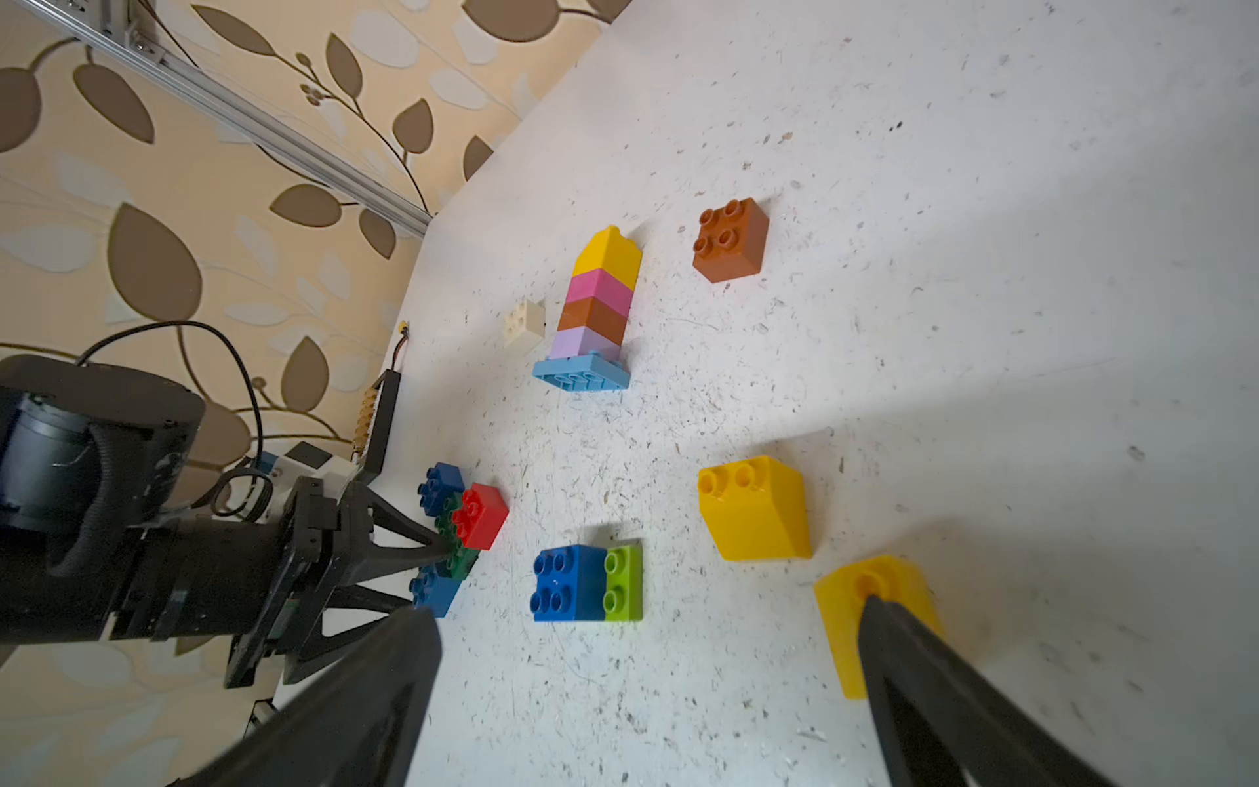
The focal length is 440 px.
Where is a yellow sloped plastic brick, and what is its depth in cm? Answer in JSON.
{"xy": [754, 515], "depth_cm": 16.3}
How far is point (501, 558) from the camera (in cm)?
30.9
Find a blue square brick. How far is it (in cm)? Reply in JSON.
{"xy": [570, 572], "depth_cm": 21.7}
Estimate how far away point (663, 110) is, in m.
0.361
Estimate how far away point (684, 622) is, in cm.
19.8
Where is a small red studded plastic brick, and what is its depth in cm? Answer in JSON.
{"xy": [482, 515], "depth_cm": 31.1}
